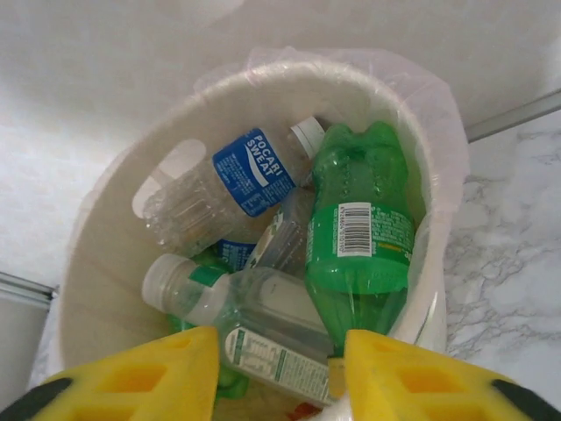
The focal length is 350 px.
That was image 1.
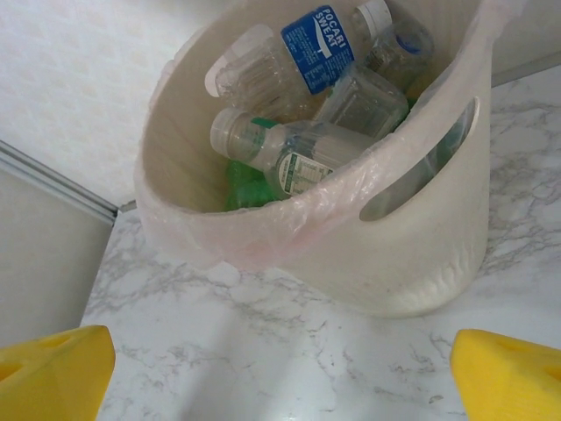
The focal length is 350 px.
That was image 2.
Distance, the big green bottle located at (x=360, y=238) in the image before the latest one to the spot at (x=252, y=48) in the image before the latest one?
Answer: ~28.0 centimetres
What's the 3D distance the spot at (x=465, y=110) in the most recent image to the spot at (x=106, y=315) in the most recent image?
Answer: ~73.0 centimetres
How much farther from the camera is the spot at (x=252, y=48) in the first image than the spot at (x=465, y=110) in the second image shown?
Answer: 19.1 centimetres
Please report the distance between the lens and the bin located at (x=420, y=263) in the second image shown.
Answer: ~26.7 centimetres
